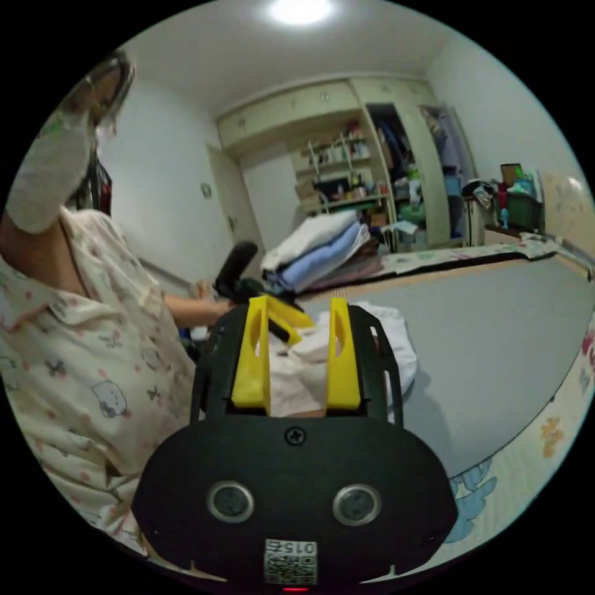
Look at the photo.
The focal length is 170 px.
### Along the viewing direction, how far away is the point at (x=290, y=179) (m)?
about 3.757 metres

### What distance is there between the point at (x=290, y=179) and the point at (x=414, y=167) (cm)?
about 294.4 centimetres

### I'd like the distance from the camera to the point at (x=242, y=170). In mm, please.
about 3846 millimetres

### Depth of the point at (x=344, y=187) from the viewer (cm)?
about 339.8 centimetres

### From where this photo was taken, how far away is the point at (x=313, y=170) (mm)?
about 3529 millimetres

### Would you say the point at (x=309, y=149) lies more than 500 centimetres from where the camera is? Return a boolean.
false

